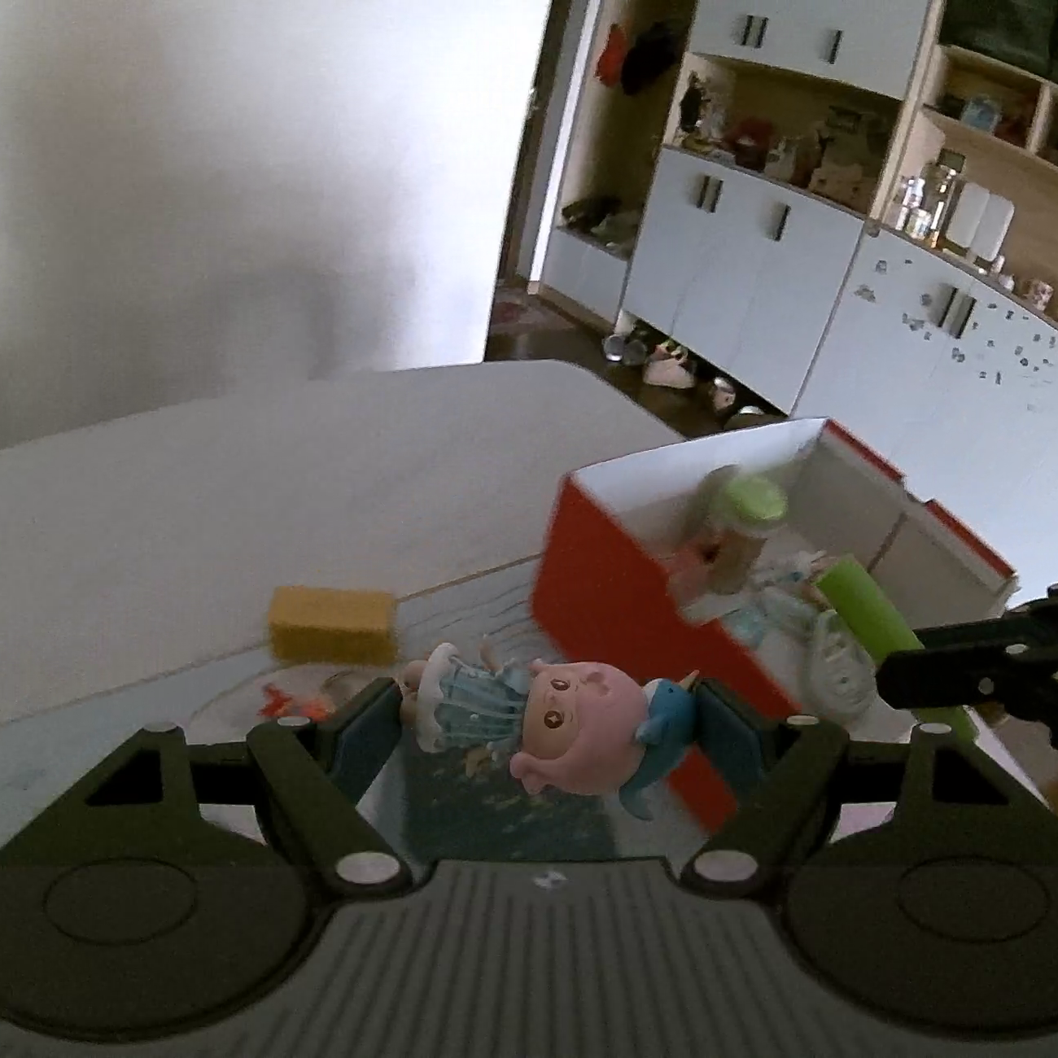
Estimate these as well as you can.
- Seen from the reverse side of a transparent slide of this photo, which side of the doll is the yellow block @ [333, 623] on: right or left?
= right
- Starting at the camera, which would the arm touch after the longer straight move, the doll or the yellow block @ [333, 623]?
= the yellow block
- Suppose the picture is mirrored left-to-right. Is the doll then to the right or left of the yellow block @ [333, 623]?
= left
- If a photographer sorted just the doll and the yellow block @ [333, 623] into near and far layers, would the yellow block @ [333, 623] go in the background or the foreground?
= the background
